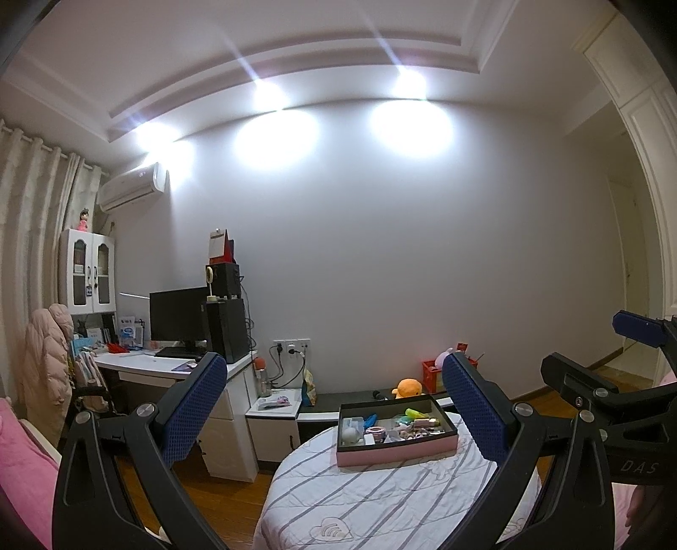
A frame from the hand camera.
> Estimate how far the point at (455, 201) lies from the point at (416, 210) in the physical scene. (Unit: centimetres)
I get 31.2 centimetres.
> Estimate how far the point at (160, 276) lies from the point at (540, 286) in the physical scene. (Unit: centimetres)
I get 303.3 centimetres.
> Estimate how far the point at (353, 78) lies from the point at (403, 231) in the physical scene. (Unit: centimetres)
I get 119.7 centimetres.
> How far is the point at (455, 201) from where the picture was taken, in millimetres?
That's 1651 millimetres.
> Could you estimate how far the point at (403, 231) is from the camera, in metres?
About 1.660 metres from the camera.
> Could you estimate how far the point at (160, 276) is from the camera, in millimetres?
1762 millimetres, roughly.
